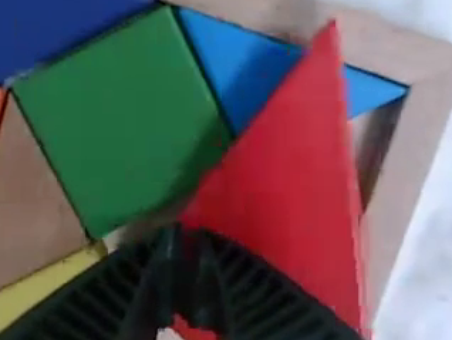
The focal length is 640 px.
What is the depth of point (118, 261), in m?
0.111
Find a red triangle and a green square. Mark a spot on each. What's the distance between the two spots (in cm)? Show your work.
Red triangle: pixel (279, 195), depth ≈ 11.5 cm
Green square: pixel (124, 118), depth ≈ 12.3 cm
Difference across the image ≈ 3.2 cm
Depth difference = 12.3 − 11.5 = 0.8 cm
Distance = √(difference across the image² + depth difference²) = √(3.2² + 0.8²) = 3.3 cm
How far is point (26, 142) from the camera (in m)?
0.124
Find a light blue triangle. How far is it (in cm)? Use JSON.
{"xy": [245, 64], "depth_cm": 12.1}
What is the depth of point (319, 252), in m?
0.114
